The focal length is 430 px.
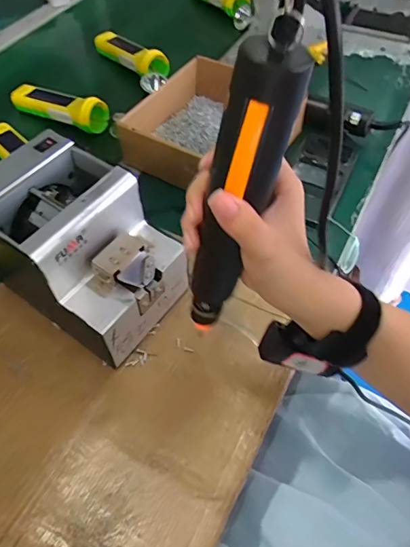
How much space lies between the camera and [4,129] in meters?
0.636

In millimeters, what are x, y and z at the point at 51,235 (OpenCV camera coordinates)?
(-129, -32, 362)

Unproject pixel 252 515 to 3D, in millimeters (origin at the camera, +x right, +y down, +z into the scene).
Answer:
(48, 242, 440)

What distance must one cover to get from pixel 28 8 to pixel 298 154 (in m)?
0.737

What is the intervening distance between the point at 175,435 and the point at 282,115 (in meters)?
0.302

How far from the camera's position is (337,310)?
12.27 inches

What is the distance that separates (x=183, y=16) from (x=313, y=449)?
4.950 feet

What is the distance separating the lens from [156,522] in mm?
365

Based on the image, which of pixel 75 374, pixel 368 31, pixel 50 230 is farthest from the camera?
pixel 368 31

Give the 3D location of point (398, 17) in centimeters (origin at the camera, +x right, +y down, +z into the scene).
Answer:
(37.9, -50.2, 84.4)

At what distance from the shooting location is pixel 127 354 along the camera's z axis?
1.436 ft

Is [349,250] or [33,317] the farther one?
[349,250]

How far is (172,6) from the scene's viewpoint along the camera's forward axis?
4.896 ft

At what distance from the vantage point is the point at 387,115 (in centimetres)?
72.8

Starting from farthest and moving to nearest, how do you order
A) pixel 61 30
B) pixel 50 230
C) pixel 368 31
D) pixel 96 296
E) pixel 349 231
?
1. pixel 61 30
2. pixel 368 31
3. pixel 349 231
4. pixel 96 296
5. pixel 50 230

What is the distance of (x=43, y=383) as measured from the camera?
1.438 ft

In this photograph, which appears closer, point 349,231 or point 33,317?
point 33,317

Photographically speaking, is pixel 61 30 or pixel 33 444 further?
pixel 61 30

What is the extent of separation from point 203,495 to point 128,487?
0.065 m

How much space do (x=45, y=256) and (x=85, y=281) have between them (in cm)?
6.1

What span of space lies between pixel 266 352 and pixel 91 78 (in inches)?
38.99

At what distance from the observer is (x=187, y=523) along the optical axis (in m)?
0.366

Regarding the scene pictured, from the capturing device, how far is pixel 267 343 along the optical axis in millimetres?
384
